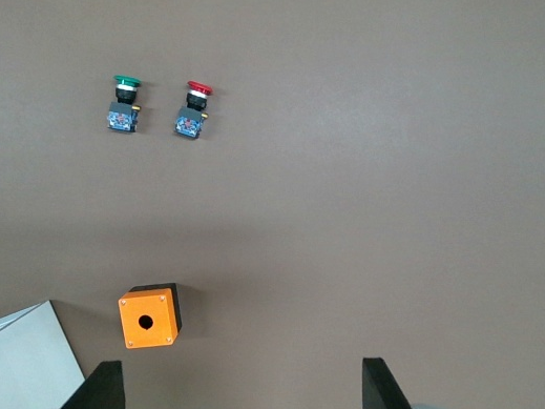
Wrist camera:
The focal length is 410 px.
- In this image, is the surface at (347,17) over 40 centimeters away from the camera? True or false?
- true
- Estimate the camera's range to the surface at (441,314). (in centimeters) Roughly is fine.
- 66 centimeters
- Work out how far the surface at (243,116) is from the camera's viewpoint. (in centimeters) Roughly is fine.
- 63 centimeters
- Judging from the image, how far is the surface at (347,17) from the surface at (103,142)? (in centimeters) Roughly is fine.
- 42 centimeters
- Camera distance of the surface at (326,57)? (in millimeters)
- 618 millimeters
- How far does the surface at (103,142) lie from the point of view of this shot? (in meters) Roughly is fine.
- 0.63 meters
